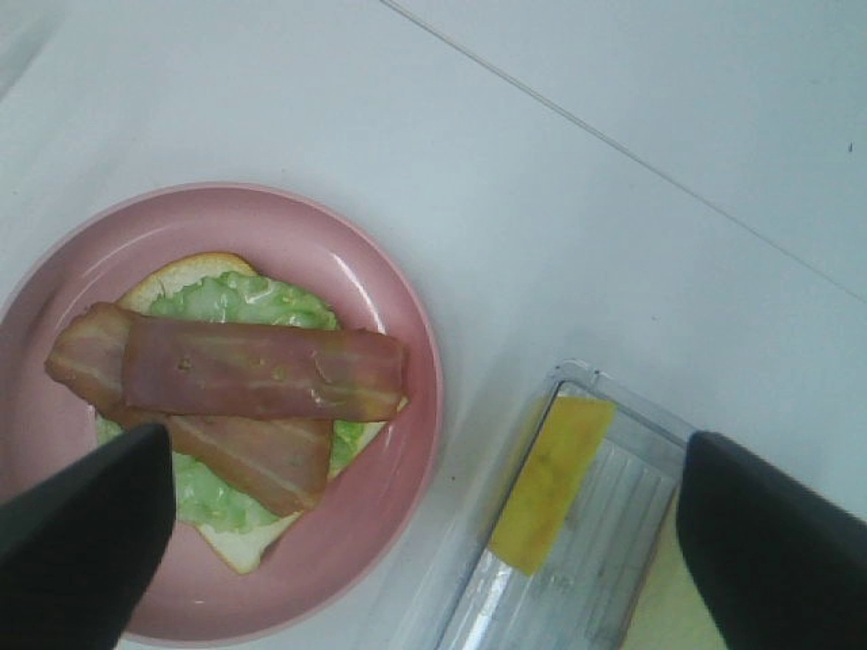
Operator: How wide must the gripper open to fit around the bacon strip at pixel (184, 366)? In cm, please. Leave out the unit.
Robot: 4.3
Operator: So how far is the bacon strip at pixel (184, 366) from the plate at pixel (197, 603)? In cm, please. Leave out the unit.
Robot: 10.7
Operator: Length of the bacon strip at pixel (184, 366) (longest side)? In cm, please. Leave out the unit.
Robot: 12.4
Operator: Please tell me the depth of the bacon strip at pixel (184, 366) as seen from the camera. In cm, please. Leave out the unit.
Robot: 30.4
